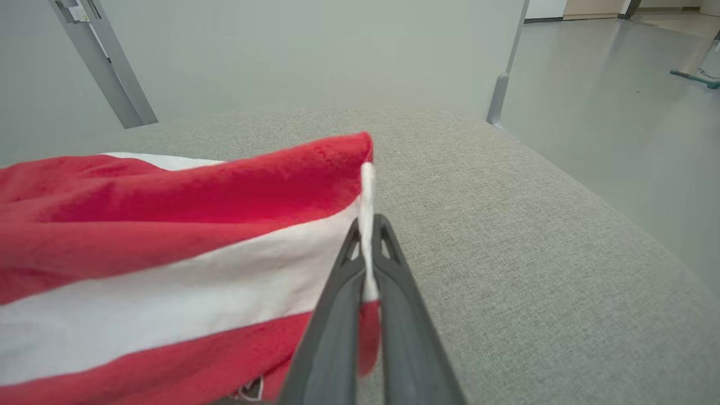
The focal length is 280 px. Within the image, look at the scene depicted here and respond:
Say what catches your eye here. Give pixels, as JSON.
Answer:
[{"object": "striped hem", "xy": [367, 186]}]

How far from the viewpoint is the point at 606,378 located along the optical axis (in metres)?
0.14

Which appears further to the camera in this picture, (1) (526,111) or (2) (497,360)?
(1) (526,111)

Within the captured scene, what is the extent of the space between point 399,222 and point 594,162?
3.574 ft

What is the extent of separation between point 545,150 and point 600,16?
10.038 ft

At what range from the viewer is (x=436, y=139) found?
0.30 metres

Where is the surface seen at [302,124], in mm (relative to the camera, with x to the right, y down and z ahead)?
(-67, -92, 324)

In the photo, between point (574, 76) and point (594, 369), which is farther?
point (574, 76)

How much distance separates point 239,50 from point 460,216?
0.60 m

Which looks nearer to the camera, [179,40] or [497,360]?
[497,360]

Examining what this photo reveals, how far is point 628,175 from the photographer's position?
0.89 metres

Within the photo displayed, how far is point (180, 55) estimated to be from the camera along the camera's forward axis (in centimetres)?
55.3

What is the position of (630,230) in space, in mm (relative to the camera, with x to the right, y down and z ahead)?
(215, 21, 214)

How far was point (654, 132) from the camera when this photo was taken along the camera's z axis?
1.07 meters

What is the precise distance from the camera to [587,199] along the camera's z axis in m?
0.24

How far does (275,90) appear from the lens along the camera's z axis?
0.66m

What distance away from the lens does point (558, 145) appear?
1.03 metres

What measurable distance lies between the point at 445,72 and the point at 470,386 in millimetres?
805
